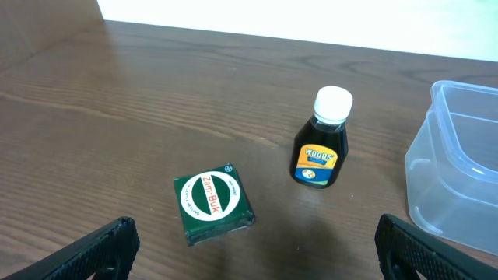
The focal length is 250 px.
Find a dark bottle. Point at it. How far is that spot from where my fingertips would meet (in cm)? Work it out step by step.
Where the fingertips would meet: at (248, 230), depth ~ 9.5 cm
Dark bottle: at (320, 141), depth ~ 23.6 cm
Ahead = object depth - fingertip depth = 23.6 - 9.5 = 14.1 cm
Right of the fingertips ~ 6.7 cm
Down from the fingertips ~ -3.3 cm
Straight-line distance = sqrt(ahead**2 + right**2 + down**2) = sqrt(14.1**2 + 6.7**2 + (-3.3)**2) = 16.0 cm
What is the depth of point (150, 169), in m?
0.297
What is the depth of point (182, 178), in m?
0.258
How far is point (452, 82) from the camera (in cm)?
25.2
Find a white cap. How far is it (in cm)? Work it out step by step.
Pixel: (334, 97)
Edge pixels: (328, 123), (337, 86)
Span in the image = sqrt((337 - 328)**2 + (123 - 86)**2) = 38 px
True span ~ 3.3 cm
Distance = focal length * true span / span in the image = 250 * 3.3 / 38 = 21.7 cm
